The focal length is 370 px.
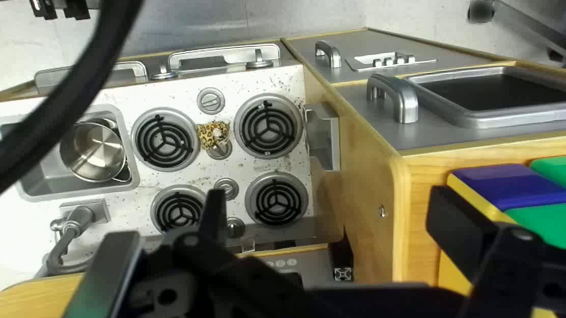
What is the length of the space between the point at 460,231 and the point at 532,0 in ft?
4.415

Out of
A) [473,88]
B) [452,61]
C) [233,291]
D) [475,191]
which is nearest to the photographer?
[233,291]

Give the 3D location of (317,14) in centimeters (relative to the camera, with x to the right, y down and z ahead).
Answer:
(10.3, -43.6, 112.9)

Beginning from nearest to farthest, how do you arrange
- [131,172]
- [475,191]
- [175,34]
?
[475,191] < [131,172] < [175,34]

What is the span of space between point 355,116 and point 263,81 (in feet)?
1.090

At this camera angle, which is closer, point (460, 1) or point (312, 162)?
point (312, 162)

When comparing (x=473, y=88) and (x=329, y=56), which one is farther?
(x=329, y=56)

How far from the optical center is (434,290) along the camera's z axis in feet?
0.323

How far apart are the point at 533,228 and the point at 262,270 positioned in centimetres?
20.3

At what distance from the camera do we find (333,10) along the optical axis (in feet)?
3.708

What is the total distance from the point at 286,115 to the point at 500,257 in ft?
1.993

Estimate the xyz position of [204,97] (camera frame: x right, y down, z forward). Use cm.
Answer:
(-14.7, -11.6, 69.4)

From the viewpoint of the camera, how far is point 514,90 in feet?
1.353

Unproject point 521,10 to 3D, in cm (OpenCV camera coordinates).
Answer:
(73.0, -45.4, 117.4)

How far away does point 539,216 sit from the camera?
0.239 meters

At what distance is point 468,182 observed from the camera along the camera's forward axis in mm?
276

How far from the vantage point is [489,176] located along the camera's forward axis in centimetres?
28.3

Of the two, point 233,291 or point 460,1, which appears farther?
point 460,1

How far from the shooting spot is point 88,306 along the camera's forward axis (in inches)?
3.32

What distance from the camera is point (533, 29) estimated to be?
3.790ft

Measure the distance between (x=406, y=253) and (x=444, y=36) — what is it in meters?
1.080

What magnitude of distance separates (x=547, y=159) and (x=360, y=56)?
0.398 meters

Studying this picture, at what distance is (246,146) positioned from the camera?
73.0 cm
